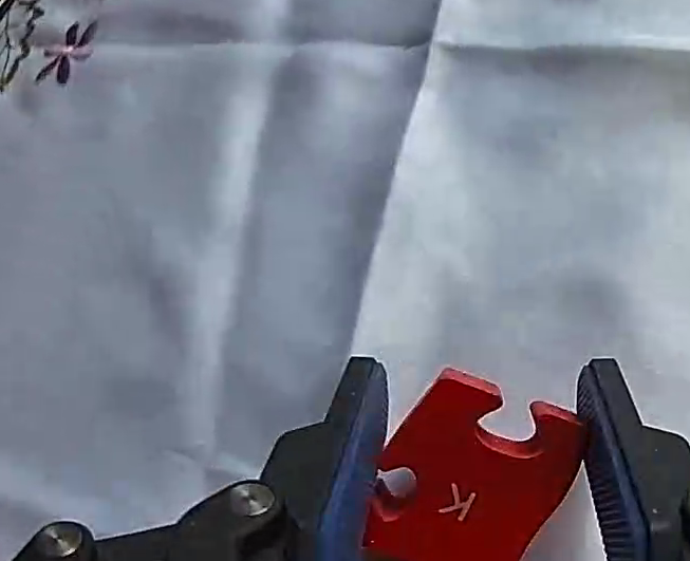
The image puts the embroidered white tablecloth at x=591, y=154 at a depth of 143 millimetres.
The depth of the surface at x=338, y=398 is 107 millimetres.
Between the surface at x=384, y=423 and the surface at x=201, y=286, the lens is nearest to the surface at x=384, y=423.
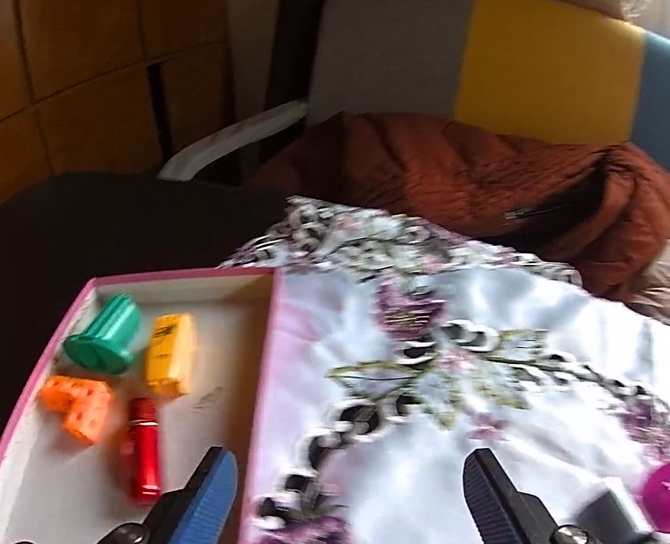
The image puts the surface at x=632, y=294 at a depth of 466 millimetres.
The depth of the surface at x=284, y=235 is 424 millimetres.
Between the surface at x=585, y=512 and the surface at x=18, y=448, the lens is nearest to the surface at x=585, y=512.
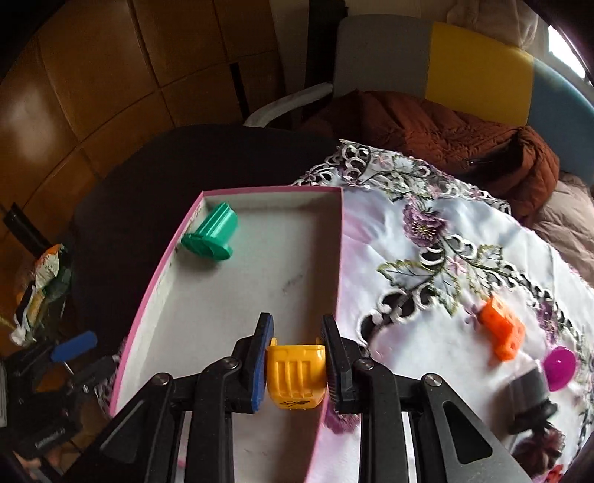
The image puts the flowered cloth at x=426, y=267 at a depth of 209 millimetres.
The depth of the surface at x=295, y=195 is 262 millimetres.
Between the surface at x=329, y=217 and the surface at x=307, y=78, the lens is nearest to the surface at x=329, y=217.
